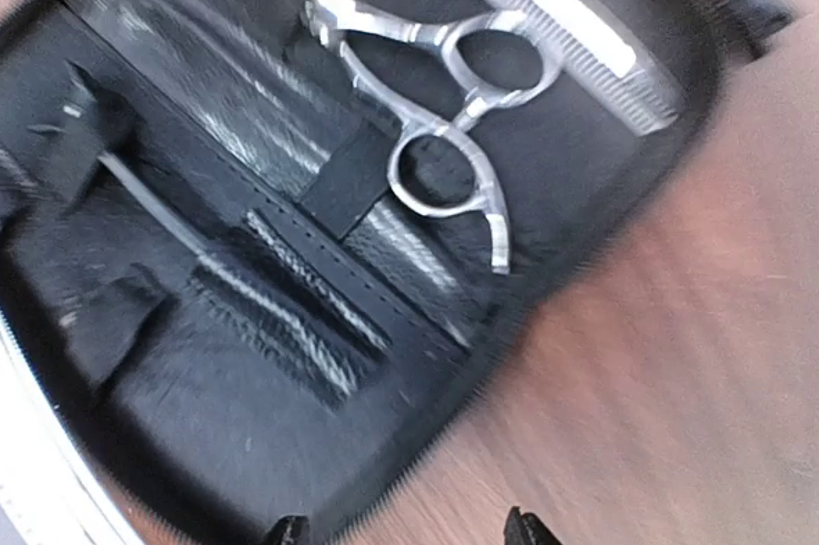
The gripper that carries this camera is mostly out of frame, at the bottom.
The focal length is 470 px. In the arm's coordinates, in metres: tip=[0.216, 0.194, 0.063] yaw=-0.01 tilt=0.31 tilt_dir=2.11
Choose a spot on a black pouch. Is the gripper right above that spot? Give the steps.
Black pouch: pixel (256, 334)
Spot straight below the gripper: (425, 471)
Error right in the image ≈ -0.045 m
Error up in the image ≈ 0.038 m
Image right, in the arm's axes = (cos(yaw), sin(yaw)) = (cos(-0.01), sin(-0.01)) = (1.000, -0.010)
Image up, in the arm's axes = (-sin(yaw), cos(yaw)) = (0.010, 1.000)
Move = error right × image right + error up × image up = -0.045 × (1.000, -0.010) + 0.038 × (0.010, 1.000) = (-0.045, 0.038) m
New position = tip + move = (0.216, 0.194) + (-0.045, 0.038) = (0.171, 0.232) m
Length of the move = √((-0.045)² + 0.038²) = 0.059 m
Lined up (within 0.02 m)? 0.059 ≥ 0.02, so no
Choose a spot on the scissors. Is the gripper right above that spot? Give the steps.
Scissors: pixel (332, 13)
Spot straight below the gripper: (425, 471)
Error right in the image ≈ -0.024 m
Error up in the image ≈ 0.125 m
Image right, in the arm's axes = (cos(yaw), sin(yaw)) = (cos(-0.01), sin(-0.01)) = (1.000, -0.010)
Image up, in the arm's axes = (-sin(yaw), cos(yaw)) = (0.010, 1.000)
Move = error right × image right + error up × image up = -0.024 × (1.000, -0.010) + 0.125 × (0.010, 1.000) = (-0.023, 0.125) m
New position = tip + move = (0.216, 0.194) + (-0.023, 0.125) = (0.193, 0.319) m
Length of the move = √((-0.023)² + 0.125²) = 0.127 m
Lined up (within 0.02 m)? 0.127 ≥ 0.02, so no
